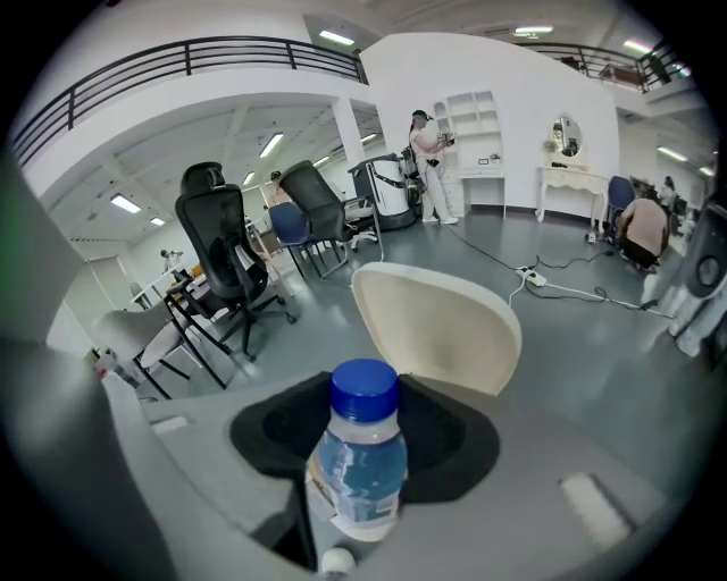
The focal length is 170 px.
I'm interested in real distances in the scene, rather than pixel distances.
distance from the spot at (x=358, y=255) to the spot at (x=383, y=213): 0.89 m
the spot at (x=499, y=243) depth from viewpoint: 1.43 m
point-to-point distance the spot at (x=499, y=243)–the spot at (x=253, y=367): 2.33 m
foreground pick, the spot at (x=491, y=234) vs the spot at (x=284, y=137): The spot at (x=491, y=234)
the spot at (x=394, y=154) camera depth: 2.05 m
